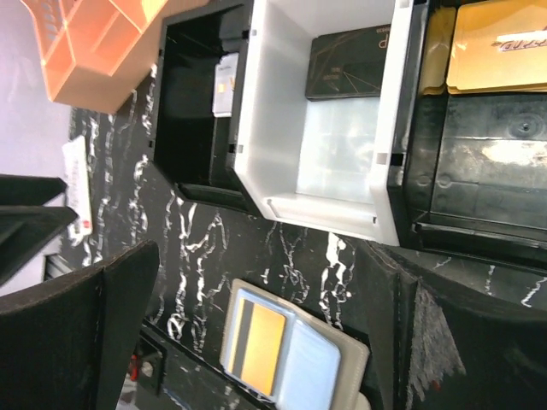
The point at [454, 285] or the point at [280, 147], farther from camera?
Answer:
In this photo, of the point at [454, 285] and the point at [280, 147], the more distant one is the point at [280, 147].
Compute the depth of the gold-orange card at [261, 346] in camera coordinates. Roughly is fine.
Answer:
The gold-orange card at [261, 346] sits 33 cm from the camera.
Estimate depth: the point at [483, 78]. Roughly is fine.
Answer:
Looking through the camera, the point at [483, 78] is about 22 cm away.
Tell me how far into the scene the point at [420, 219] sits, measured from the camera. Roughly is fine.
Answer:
The z-distance from the camera to the point at [420, 219] is 22 cm.
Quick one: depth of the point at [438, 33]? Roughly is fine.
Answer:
In this image, the depth of the point at [438, 33] is roughly 20 cm.
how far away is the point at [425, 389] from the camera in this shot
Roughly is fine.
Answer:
The camera's distance to the point at [425, 389] comes out to 8 cm.
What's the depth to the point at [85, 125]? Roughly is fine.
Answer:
Measured from the camera, the point at [85, 125] is 59 cm away.
